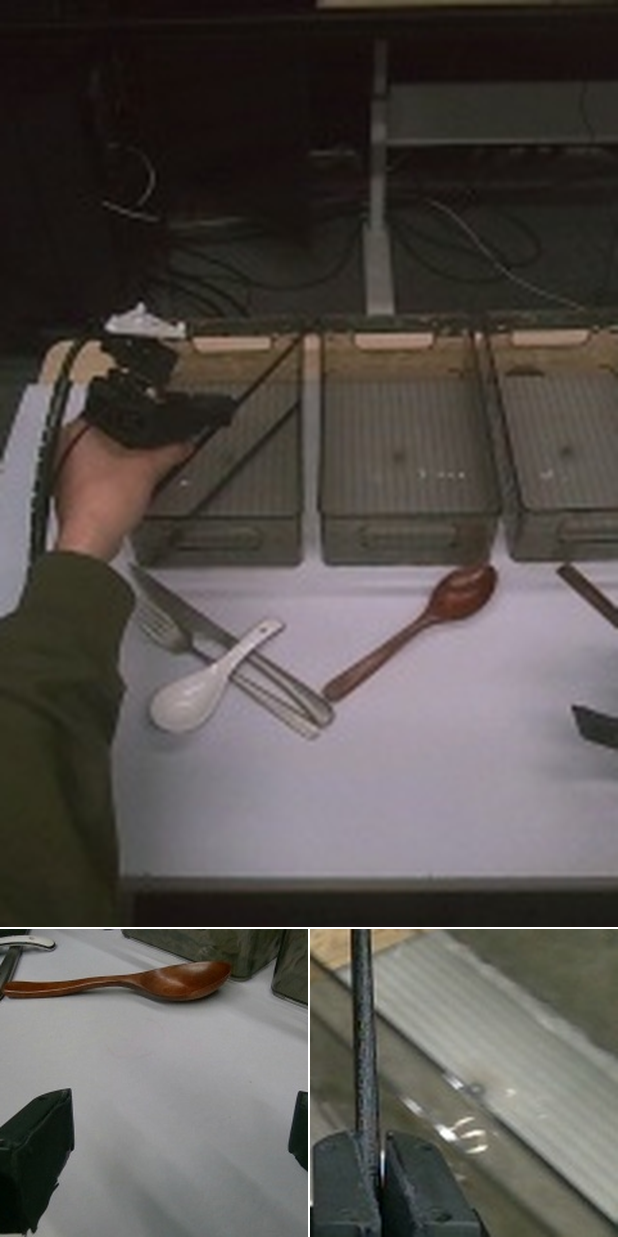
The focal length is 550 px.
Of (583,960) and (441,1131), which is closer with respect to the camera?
(441,1131)

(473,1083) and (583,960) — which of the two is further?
(583,960)

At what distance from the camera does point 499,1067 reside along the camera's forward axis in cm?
31.9

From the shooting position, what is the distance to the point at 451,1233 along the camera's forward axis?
0.251ft

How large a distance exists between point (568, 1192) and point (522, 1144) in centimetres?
2.0

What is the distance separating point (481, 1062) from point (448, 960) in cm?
8.6

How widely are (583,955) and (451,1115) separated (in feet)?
0.542

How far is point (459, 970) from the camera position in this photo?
1.195ft

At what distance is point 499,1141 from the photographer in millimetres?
189

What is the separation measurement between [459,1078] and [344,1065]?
0.377 feet

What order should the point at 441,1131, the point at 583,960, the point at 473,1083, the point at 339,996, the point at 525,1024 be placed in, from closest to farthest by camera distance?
the point at 441,1131 < the point at 339,996 < the point at 473,1083 < the point at 583,960 < the point at 525,1024

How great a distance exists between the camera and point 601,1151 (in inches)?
11.89

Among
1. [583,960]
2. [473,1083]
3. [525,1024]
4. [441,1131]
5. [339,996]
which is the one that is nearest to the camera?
[441,1131]

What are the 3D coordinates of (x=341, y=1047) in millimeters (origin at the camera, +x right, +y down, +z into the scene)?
(-43, -13, 194)

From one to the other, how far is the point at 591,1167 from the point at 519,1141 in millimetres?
118

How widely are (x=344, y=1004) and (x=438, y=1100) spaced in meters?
0.050

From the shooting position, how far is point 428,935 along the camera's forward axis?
38.1 centimetres

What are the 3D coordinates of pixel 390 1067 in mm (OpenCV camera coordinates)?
(-27, -6, 204)

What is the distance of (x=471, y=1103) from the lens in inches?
7.49

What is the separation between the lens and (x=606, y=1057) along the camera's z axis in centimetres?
34.5

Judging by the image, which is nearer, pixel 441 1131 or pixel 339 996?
pixel 441 1131

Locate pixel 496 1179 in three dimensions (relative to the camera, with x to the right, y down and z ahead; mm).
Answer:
(9, 29, 173)

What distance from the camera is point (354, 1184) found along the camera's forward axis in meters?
0.085
